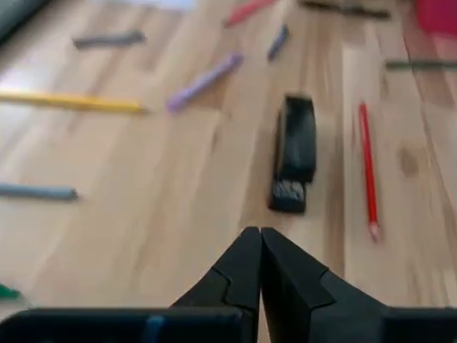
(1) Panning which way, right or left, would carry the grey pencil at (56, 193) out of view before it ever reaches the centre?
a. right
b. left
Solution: a
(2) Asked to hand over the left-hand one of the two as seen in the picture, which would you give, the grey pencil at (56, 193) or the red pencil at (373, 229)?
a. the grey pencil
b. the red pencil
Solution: a
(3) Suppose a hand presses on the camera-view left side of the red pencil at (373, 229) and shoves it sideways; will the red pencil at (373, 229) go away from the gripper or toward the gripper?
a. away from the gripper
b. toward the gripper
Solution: a
